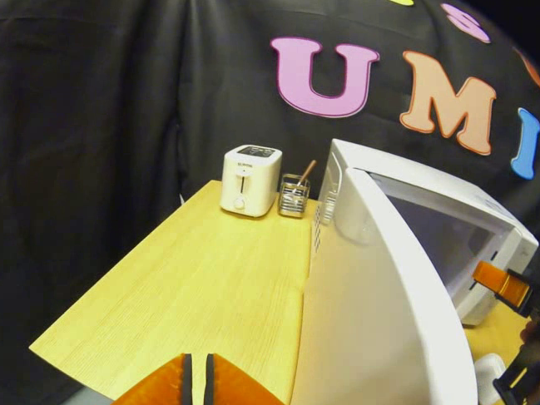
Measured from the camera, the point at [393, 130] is 72.4 cm away.
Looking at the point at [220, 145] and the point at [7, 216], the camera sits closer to the point at [7, 216].
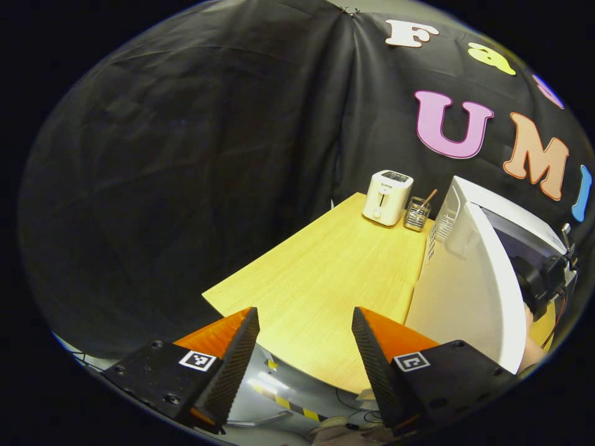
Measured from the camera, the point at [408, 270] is 41.5 cm away.
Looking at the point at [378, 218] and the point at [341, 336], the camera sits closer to the point at [341, 336].
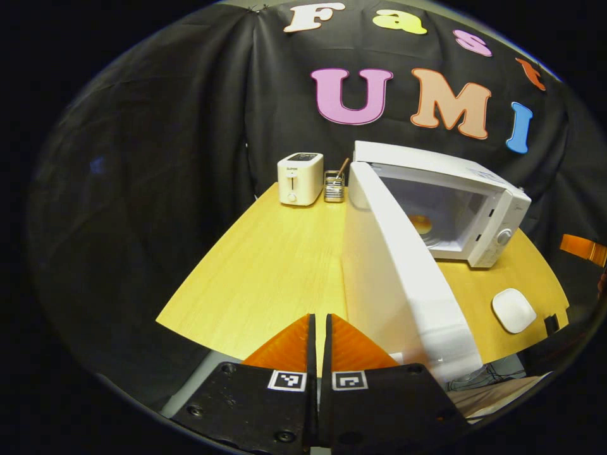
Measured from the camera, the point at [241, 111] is 72.2 cm away.
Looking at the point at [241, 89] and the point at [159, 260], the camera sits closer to the point at [159, 260].
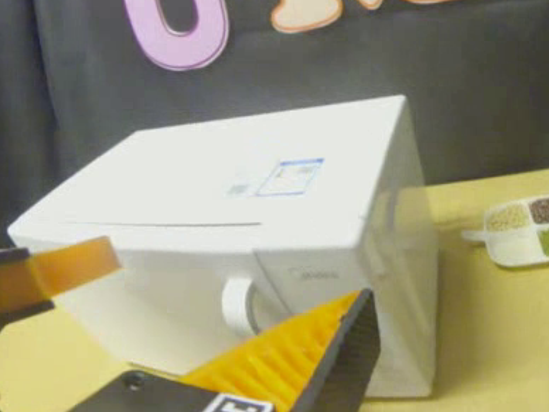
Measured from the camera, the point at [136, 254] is 38.4 cm away.
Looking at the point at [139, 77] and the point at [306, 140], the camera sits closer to the point at [306, 140].
